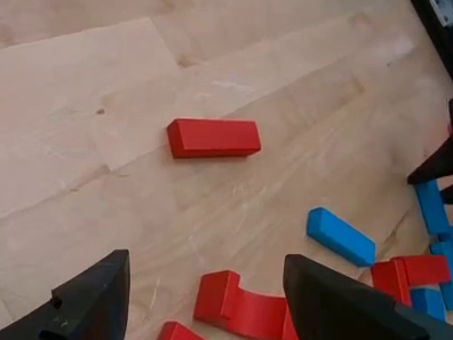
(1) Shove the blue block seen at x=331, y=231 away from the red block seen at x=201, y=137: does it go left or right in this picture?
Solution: Right
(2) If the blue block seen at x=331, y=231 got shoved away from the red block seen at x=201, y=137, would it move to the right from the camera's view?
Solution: Yes
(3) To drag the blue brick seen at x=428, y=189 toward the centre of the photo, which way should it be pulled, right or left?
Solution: Left
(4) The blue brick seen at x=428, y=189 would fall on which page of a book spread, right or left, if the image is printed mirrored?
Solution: Left
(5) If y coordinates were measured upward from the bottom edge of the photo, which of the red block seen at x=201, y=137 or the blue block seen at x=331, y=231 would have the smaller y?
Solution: The blue block
